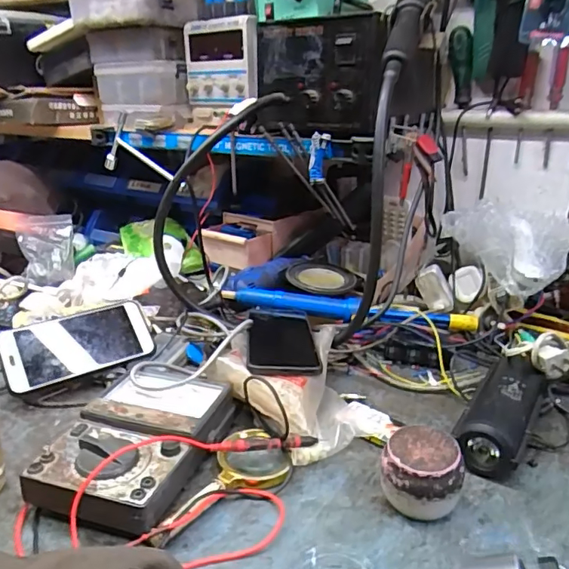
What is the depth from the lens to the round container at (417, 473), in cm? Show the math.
Edges: (422, 425), (422, 521)
Actual size parallel to the image plane ≈ 7.7 cm
Size in the image = 521 - 425 = 96 px
Focal length ≈ 510 px
Depth = focal length × actual size / size in the image = 510 × 7.7 / 96 = 40.9 cm
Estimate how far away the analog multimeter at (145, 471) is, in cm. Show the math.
Edges: (213, 382), (82, 524)
Actual size parallel to the image plane ≈ 17.1 cm
Size in the image = √((213 - 82)² + (524 - 382)²) = 193 px
Depth = focal length × actual size / size in the image = 510 × 17.1 / 193 = 45.2 cm
